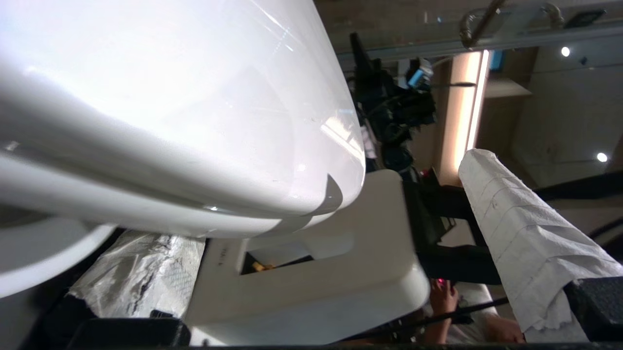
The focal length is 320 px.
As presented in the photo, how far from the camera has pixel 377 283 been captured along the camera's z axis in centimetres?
28.1

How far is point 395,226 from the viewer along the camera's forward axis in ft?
1.040

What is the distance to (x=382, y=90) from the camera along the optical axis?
1.812ft

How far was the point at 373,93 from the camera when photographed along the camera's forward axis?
0.558 metres

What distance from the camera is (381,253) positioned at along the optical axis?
0.991 feet

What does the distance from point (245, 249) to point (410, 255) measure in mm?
198

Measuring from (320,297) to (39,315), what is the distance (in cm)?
33.9

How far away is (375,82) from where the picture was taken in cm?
55.2

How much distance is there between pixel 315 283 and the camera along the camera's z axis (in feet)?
1.011

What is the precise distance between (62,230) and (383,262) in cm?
25.2

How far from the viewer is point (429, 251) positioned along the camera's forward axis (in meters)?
0.286

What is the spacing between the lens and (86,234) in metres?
0.226

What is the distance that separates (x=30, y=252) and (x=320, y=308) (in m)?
0.223

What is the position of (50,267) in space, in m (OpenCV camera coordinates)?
(-0.165, 0.056, 0.200)

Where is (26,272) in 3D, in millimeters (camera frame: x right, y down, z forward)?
(-168, 55, 186)

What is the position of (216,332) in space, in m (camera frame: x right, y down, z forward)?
(-0.096, 0.158, 0.325)
